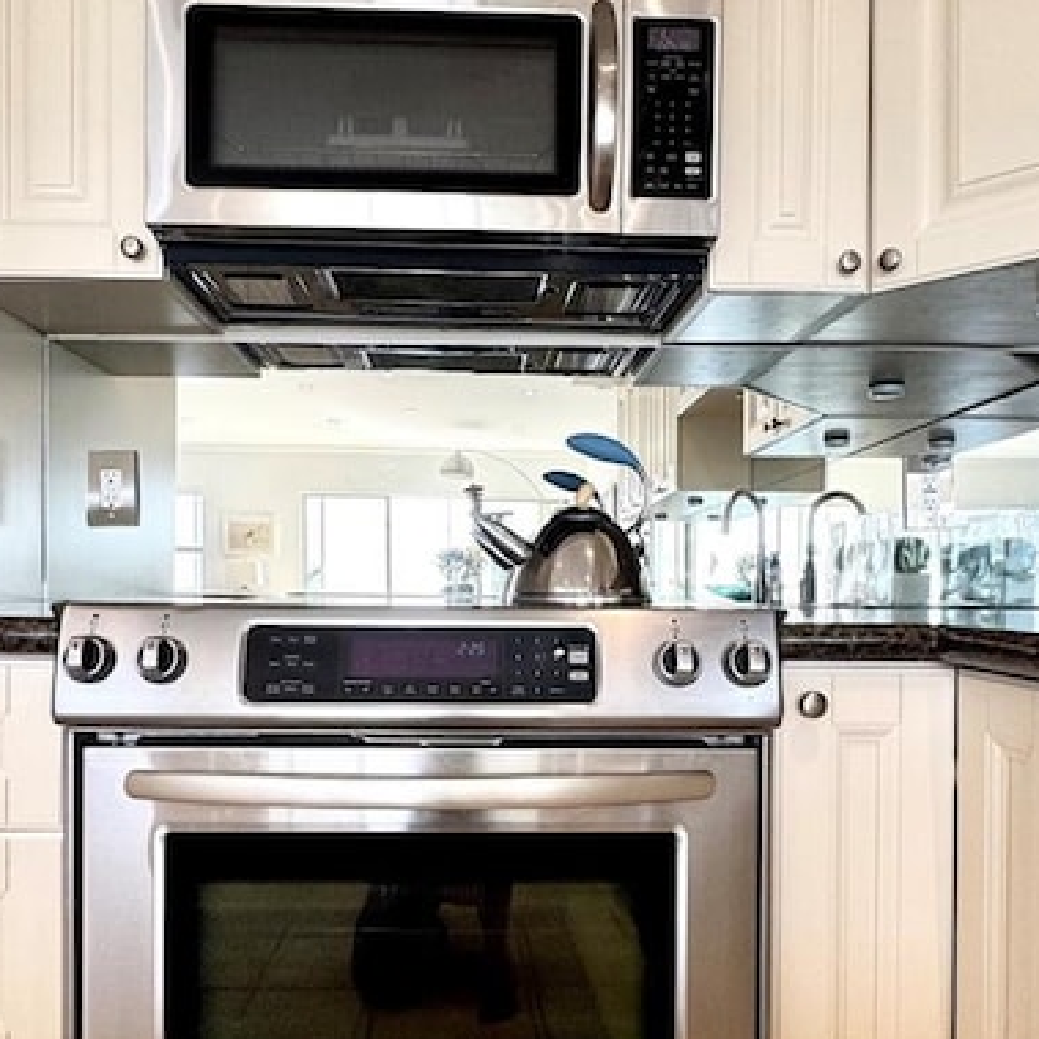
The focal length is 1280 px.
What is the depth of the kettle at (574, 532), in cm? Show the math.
Edges: (469, 518), (643, 518)
Physical size ≈ 20.9 cm
Apparent size = 643 − 469 = 174 px
Distance = focal length × physical size / apparent size = 1280 × 20.9 / 174 = 153.7 cm
